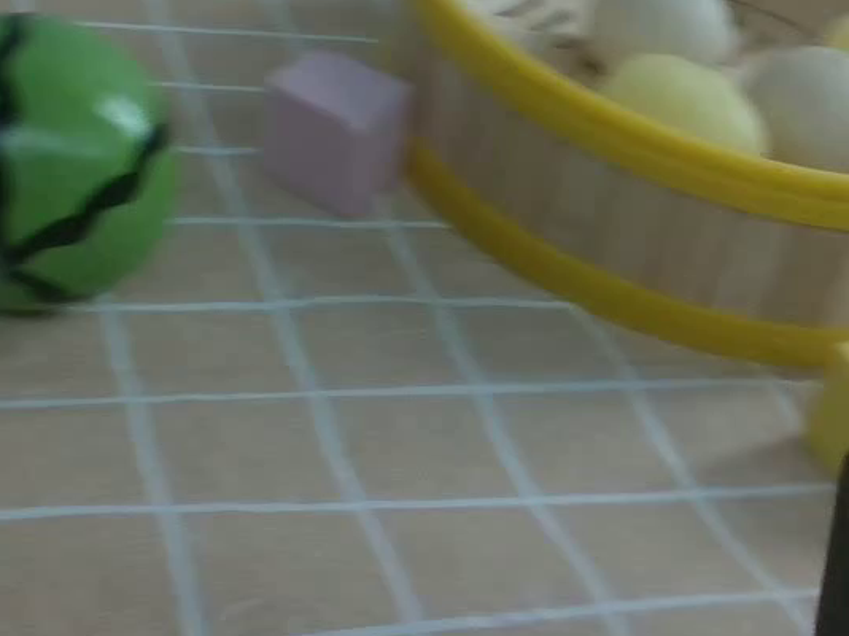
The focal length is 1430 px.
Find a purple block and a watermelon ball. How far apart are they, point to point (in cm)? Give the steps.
Purple block: at (334, 140), depth ≈ 43.7 cm
Watermelon ball: at (23, 116), depth ≈ 33.7 cm
Difference across the image ≈ 7.0 cm
Depth difference = 43.7 - 33.7 = 10.0 cm
Distance = sqrt(difference across the image^2 + depth difference^2) = sqrt(7.0^2 + 10.0^2) = 12.2 cm
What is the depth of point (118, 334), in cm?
37.8
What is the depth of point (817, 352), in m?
0.446
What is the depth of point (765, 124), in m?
0.468
